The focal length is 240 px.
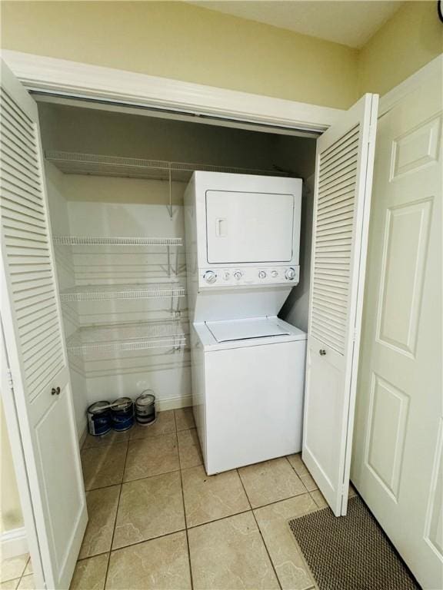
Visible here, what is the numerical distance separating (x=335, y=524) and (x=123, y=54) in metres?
2.69

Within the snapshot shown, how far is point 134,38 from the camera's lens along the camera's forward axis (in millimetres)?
1077

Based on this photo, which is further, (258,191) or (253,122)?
(258,191)

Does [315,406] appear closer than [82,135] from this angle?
Yes

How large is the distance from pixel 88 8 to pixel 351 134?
4.15ft

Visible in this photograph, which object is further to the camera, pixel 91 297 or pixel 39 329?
pixel 91 297

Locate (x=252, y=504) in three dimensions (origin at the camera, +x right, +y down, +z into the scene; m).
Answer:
(0.20, 1.37, 1.58)

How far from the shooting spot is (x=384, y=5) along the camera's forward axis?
1.16 m

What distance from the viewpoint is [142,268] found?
229cm

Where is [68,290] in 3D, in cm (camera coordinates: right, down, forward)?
(-124, -3, 196)

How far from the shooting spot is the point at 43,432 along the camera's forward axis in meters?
1.03

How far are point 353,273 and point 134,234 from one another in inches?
72.2

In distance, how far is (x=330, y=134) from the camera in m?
1.34

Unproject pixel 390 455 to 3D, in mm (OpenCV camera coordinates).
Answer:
(907, 862, 1307)

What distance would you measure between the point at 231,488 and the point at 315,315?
1.34 m

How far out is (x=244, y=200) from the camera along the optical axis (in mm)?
1605

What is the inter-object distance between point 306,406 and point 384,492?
1.92 feet

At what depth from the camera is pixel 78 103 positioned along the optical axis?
1.15m

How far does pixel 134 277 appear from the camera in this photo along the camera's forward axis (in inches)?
89.9

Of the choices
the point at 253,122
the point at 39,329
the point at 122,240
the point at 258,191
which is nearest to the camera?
the point at 39,329

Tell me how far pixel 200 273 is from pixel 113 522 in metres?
1.63

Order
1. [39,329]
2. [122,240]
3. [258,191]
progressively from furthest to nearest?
[122,240], [258,191], [39,329]

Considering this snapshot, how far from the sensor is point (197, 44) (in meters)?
1.15
